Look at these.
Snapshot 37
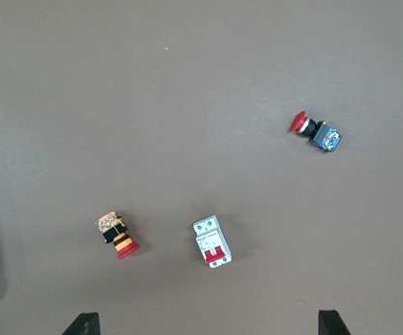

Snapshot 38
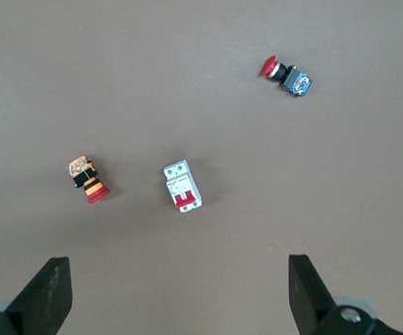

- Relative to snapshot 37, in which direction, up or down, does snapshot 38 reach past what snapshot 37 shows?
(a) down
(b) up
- a
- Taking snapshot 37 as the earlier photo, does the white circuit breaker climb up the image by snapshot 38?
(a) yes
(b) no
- a
